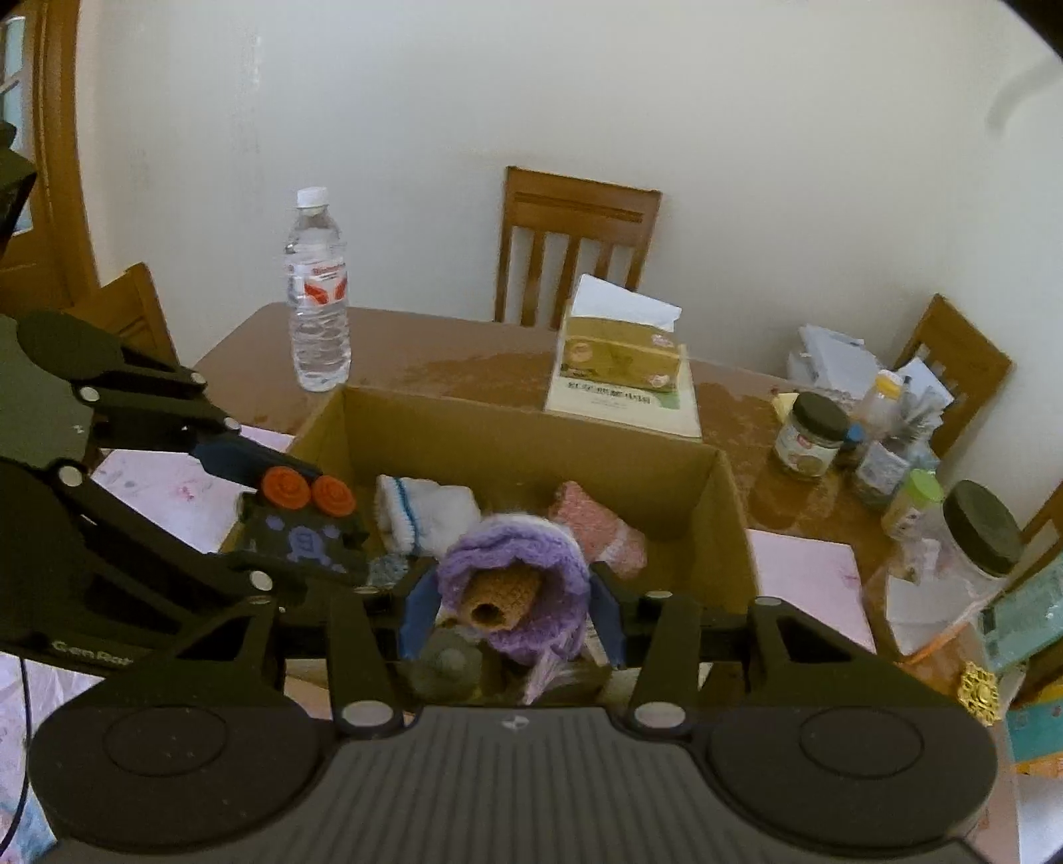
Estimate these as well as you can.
The brown wooden counter at column 466, row 363 appears at a camera distance of 23.0 inches.
The segment joining the open brown cardboard box at column 532, row 439 and the brown wooden counter at column 466, row 363 has a length of 10.3 inches.
Given the tan cone at column 515, row 585 and the open brown cardboard box at column 532, row 439, the farther one from the lens is the open brown cardboard box.
The estimated width of the tan cone at column 515, row 585 is 0.7 inches.
Along the camera's viewing axis, the pink knitted roll at column 595, row 526 is 13.2 inches out.
